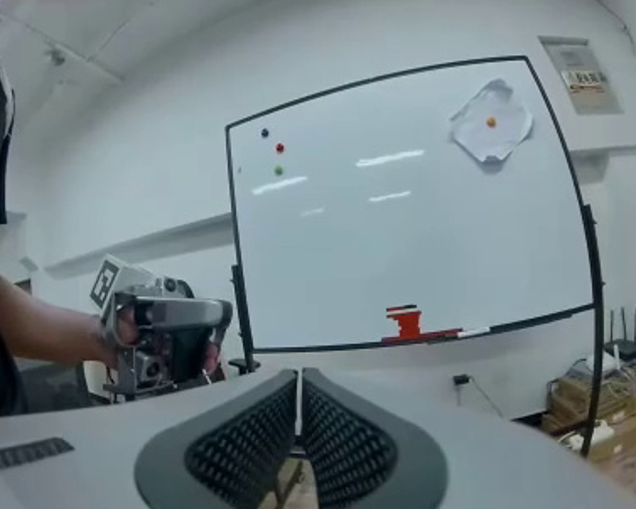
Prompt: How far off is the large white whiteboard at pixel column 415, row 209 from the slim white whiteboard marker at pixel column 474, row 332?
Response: Somewhere around 418 mm.

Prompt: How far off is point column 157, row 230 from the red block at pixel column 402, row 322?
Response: Somewhere around 1658 mm.

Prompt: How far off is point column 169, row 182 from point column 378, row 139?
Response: Somewhere around 1465 mm.

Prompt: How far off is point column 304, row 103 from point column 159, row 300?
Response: Somewhere around 895 mm.

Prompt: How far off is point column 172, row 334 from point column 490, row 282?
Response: Somewhere around 821 mm.

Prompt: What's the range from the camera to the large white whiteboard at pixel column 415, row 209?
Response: I'd say 765 mm.

